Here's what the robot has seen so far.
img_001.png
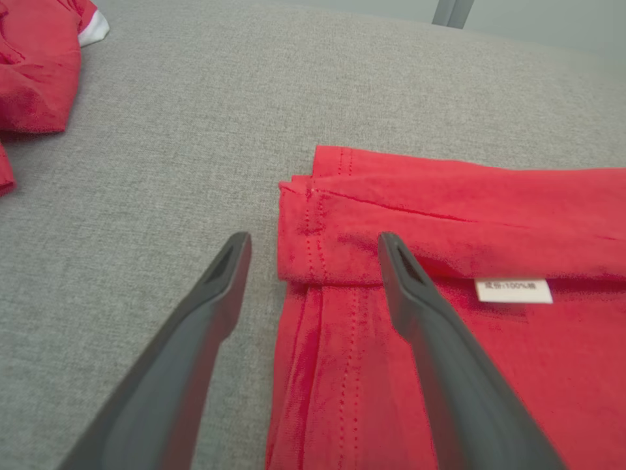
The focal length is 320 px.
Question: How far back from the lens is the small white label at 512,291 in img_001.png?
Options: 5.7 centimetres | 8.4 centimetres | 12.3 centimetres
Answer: 12.3 centimetres

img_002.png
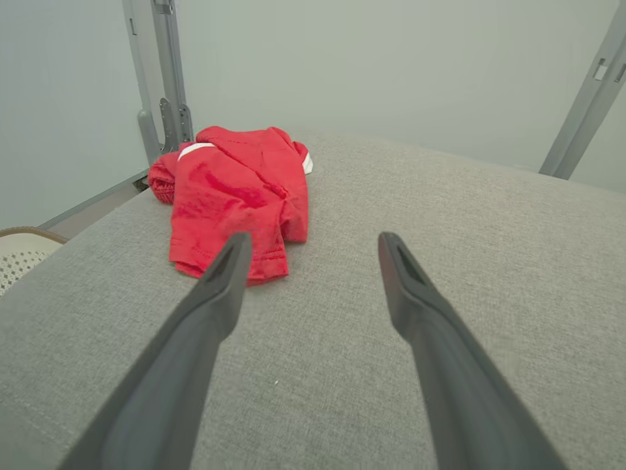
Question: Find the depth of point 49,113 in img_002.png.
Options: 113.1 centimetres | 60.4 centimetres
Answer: 60.4 centimetres

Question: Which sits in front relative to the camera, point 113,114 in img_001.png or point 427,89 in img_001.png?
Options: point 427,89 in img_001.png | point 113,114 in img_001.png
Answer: point 113,114 in img_001.png

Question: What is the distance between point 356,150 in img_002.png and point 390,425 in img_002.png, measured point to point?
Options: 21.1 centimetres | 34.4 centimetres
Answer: 34.4 centimetres

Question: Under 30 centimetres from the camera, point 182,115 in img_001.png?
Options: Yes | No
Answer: Yes

